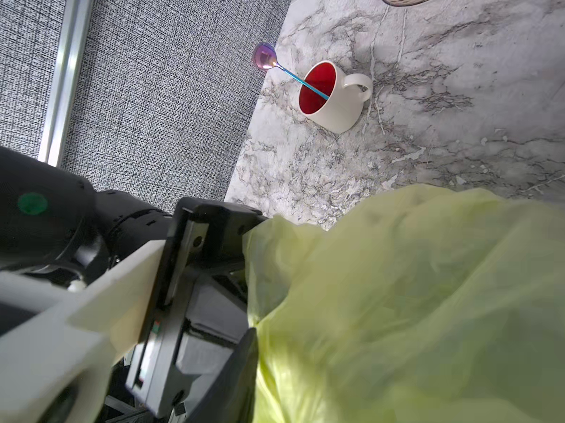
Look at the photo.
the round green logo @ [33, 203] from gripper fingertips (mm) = 146
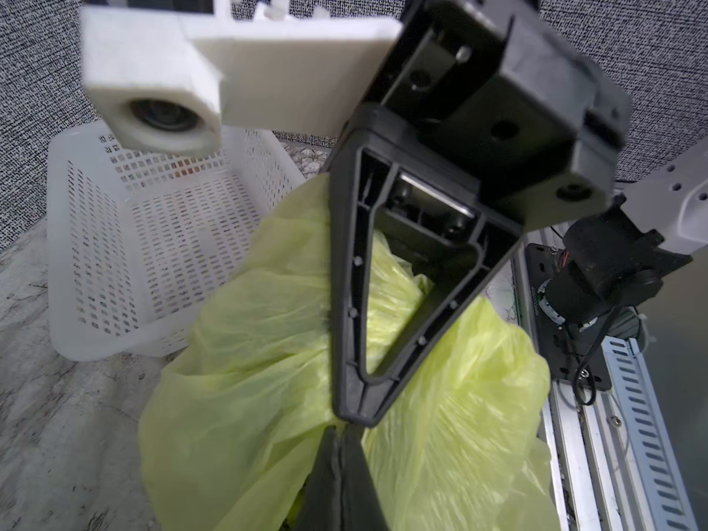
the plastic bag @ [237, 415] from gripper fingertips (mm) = 31
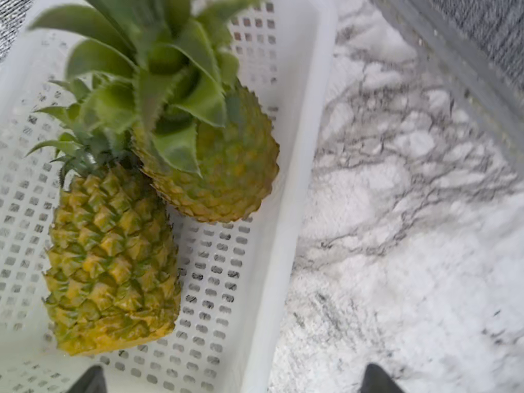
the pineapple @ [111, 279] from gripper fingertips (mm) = 156
